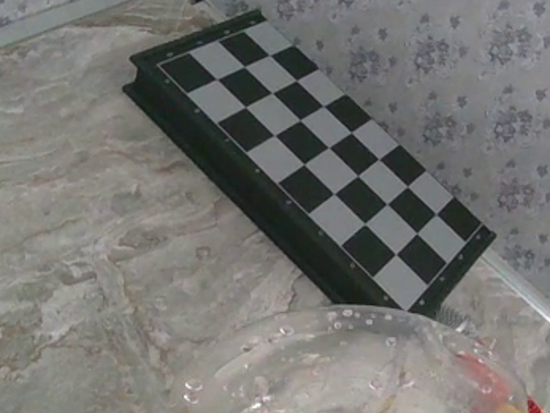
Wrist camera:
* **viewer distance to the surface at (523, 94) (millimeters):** 625
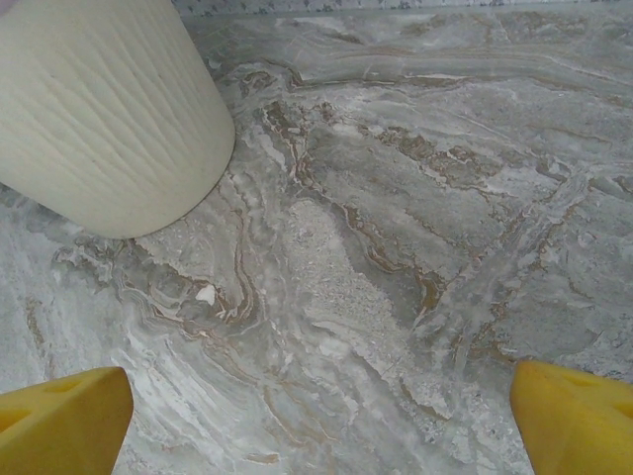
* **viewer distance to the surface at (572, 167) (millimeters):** 316
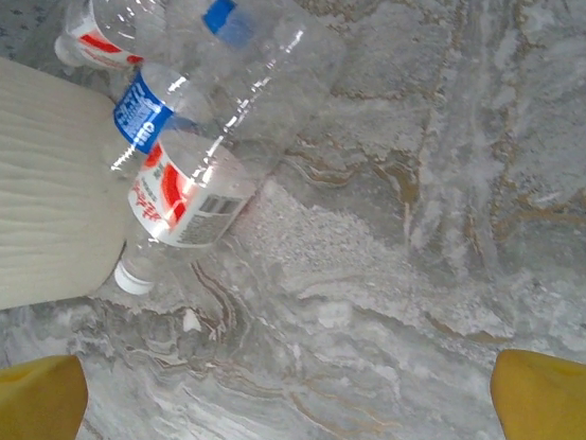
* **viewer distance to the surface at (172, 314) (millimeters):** 337
